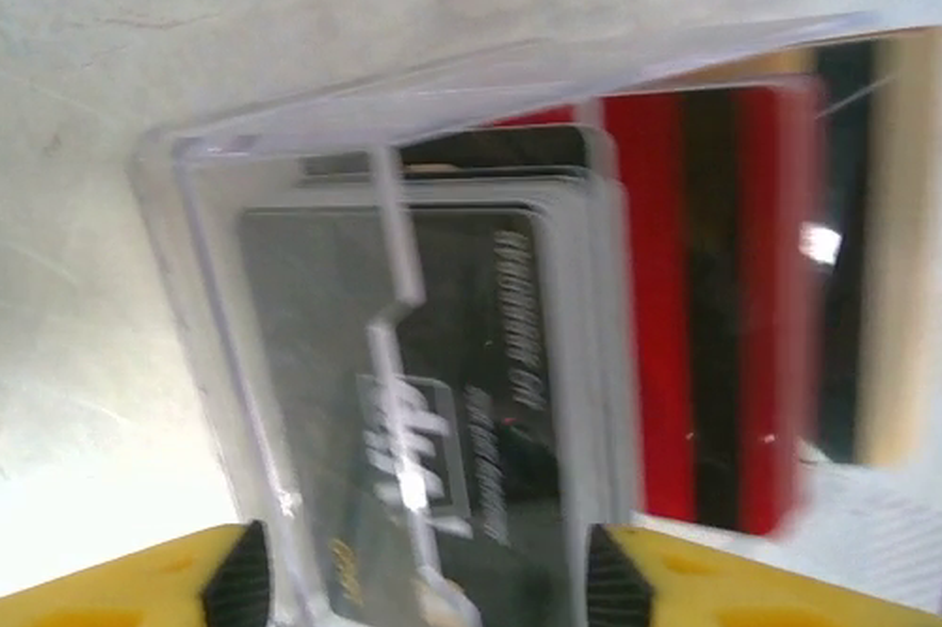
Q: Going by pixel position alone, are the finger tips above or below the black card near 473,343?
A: below
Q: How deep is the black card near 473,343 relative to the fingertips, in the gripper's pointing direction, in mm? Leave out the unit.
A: 26
